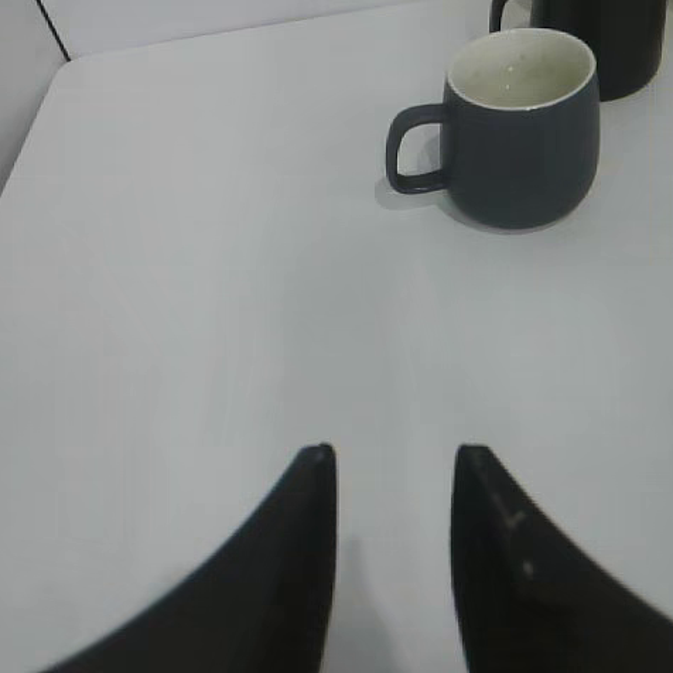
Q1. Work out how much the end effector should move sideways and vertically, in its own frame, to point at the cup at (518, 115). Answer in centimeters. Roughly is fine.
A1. Right: 7 centimeters / up: 4 centimeters.

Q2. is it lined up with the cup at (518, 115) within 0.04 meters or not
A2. nope

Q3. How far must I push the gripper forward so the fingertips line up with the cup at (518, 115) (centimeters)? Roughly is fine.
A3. Approximately 27 centimeters.

